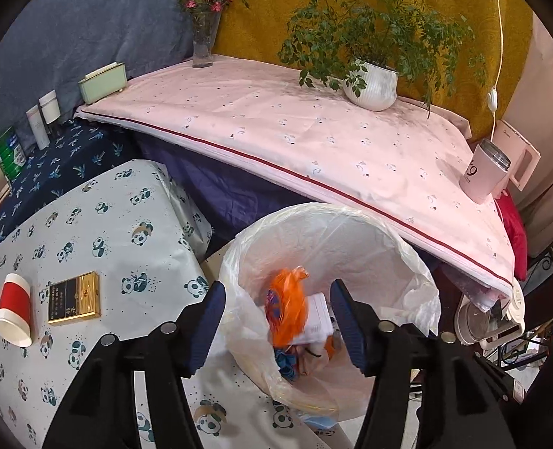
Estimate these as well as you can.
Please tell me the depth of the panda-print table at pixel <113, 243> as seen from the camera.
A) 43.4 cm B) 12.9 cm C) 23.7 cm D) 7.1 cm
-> C) 23.7 cm
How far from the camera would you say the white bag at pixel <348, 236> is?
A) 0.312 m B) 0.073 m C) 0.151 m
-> A) 0.312 m
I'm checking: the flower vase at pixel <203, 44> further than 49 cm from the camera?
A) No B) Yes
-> B) Yes
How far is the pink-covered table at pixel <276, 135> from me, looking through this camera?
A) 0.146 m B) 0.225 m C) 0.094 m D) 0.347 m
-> D) 0.347 m
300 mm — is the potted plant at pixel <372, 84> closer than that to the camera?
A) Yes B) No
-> B) No
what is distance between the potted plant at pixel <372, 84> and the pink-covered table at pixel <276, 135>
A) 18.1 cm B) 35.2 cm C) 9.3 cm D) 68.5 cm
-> B) 35.2 cm
